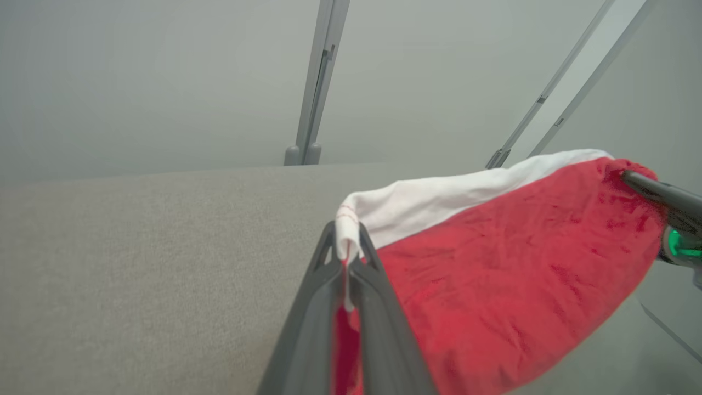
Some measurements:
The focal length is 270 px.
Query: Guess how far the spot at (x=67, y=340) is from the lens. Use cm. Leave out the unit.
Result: 19.1
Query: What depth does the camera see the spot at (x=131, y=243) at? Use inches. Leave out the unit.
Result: 10.5
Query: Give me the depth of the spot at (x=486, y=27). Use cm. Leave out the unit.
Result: 75.8
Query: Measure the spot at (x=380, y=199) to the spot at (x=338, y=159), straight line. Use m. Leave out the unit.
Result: 0.756
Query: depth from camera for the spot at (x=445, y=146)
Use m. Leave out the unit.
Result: 1.062
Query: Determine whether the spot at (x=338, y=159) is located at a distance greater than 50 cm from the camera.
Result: yes
